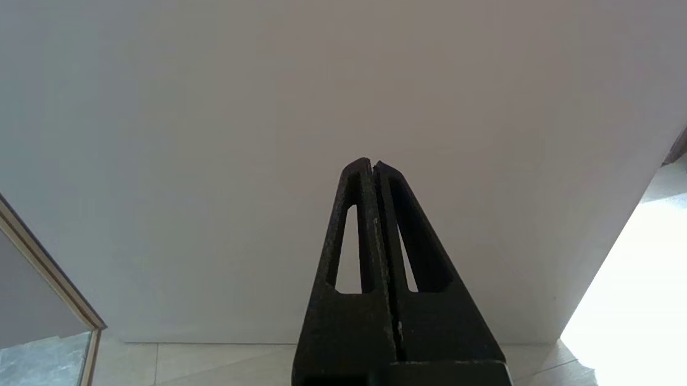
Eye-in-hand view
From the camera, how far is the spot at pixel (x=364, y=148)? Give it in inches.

20.1 in

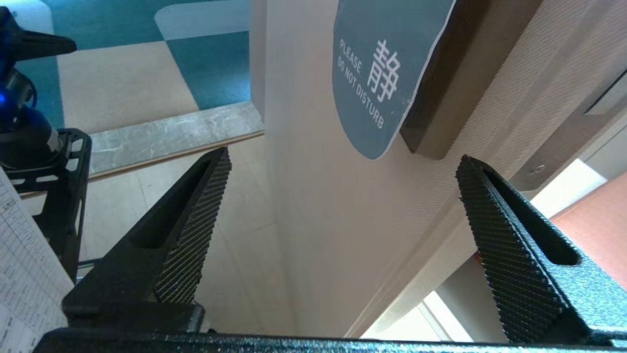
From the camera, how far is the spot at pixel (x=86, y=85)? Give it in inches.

64.5 in

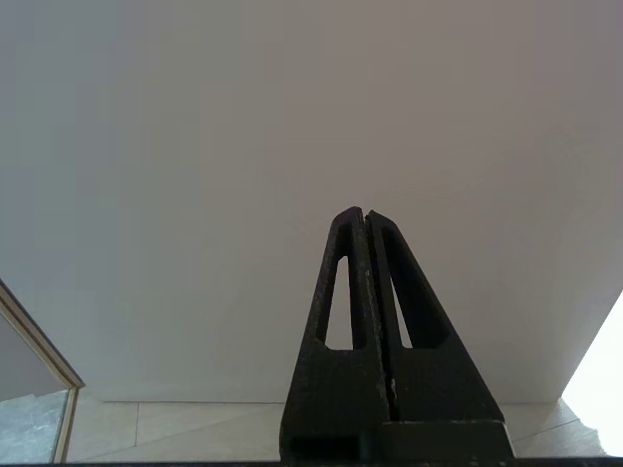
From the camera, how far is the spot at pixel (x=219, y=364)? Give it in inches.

30.6 in

